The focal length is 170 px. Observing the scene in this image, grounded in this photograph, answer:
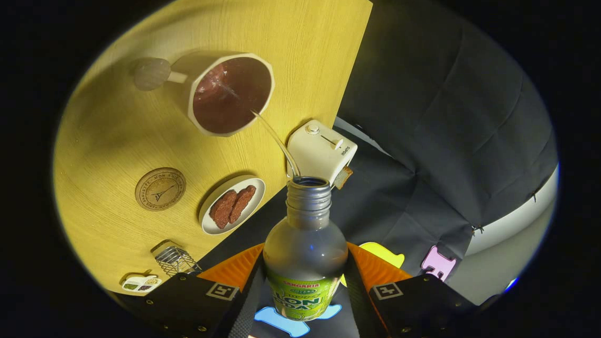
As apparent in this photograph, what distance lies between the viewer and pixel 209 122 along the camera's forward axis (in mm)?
126

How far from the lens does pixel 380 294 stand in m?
0.056

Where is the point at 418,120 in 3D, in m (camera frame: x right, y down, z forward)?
(0.591, -0.290, 0.696)

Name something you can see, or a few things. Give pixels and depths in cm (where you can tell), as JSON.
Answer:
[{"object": "small plate", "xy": [207, 220], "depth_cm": 34.1}, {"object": "white toaster", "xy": [322, 151], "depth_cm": 42.1}, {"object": "round coaster", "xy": [160, 189], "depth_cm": 19.8}, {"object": "cup", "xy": [230, 93], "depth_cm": 16.2}, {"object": "bottle", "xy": [306, 250], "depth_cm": 9.6}, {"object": "little wire rack", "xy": [175, 258]}]

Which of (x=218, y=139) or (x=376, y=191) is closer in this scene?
(x=218, y=139)

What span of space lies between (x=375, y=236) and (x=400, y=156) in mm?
565

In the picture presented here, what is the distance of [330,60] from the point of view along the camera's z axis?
0.342 meters

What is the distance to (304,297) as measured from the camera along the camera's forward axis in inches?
3.76

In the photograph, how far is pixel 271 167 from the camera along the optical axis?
0.480m

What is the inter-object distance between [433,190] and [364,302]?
1.173m

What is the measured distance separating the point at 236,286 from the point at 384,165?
1.021 meters

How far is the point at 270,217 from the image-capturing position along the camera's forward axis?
0.671 metres

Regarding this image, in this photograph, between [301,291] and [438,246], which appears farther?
[438,246]

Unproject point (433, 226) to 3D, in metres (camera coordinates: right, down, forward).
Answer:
(0.806, 0.387, 0.771)

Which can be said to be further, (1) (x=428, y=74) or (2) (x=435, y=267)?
(2) (x=435, y=267)

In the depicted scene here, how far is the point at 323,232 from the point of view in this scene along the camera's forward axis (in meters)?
0.104

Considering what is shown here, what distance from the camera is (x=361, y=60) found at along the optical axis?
65.8cm

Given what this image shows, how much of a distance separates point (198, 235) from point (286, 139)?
14.49 inches
